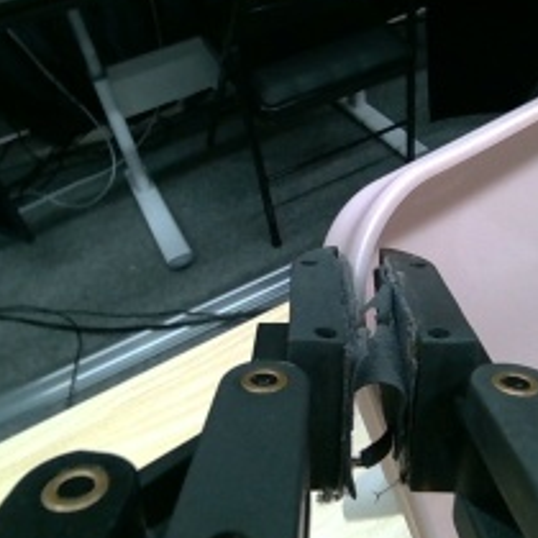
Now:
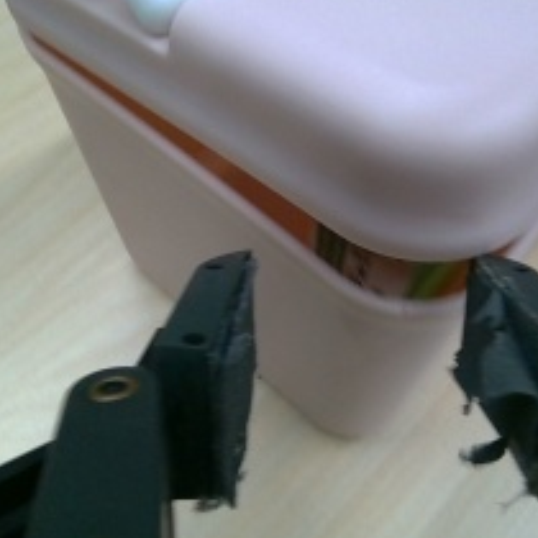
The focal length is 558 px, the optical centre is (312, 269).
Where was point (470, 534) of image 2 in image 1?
out of view
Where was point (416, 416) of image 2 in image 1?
out of view
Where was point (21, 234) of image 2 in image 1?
out of view
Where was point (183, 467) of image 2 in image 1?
on the gripper
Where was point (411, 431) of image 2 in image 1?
out of view
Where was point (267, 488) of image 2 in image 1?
out of view
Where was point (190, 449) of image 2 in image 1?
on the gripper
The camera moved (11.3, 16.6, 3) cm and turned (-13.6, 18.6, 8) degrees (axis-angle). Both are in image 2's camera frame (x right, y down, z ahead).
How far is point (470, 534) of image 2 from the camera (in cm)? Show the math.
In image 1: out of view, so can't triangulate
Depth ≈ 21.1 cm
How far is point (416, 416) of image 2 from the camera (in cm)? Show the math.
In image 1: out of view, so can't triangulate
Depth ≈ 23.3 cm
